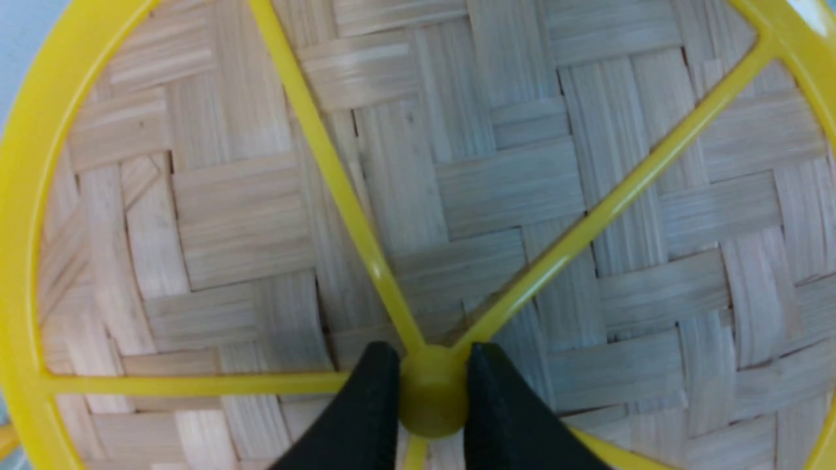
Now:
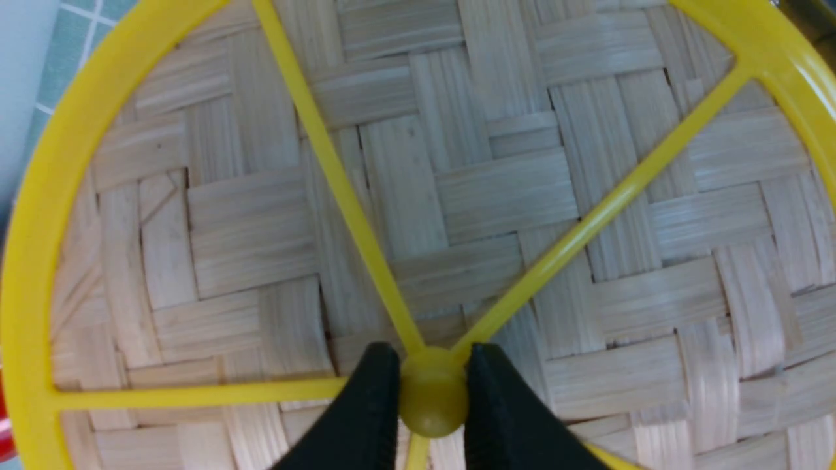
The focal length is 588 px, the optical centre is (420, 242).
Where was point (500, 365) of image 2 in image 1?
on the gripper
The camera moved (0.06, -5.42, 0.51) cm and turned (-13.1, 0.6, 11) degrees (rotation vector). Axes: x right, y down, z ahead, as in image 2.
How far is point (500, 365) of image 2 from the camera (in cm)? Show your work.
Same point in image 1: it moves with the camera, so can't triangulate
Depth by eye ≈ 10.4 cm
